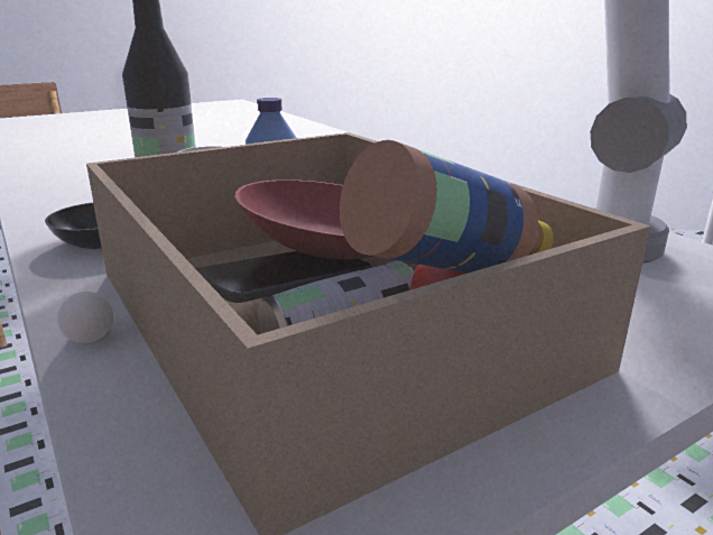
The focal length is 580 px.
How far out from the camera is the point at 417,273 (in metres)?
0.455

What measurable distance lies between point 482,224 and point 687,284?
1.195 feet

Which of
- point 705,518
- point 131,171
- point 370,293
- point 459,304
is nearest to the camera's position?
point 459,304

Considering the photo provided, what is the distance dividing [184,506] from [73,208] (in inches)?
20.02

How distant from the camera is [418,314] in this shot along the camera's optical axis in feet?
1.017

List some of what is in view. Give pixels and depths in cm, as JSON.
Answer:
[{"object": "ball", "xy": [84, 316], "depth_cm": 46.8}, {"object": "phone", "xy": [274, 274], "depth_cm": 47.5}, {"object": "bottle", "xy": [436, 211], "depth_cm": 32.6}]

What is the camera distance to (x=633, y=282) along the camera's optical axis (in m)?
0.419

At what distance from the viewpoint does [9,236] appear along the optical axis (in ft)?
2.365

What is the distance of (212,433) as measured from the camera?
0.354 m

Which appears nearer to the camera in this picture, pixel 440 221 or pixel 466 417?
pixel 440 221

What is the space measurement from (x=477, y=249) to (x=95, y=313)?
0.311 metres

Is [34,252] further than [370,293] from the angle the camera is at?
Yes

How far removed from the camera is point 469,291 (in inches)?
12.81

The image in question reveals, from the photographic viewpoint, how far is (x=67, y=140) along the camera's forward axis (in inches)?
48.92

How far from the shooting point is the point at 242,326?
0.275 metres

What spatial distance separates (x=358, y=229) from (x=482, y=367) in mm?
113

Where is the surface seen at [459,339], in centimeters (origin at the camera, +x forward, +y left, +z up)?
(33.5, -5.9, -4.1)

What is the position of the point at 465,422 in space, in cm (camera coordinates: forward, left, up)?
(36.7, -6.9, -9.7)
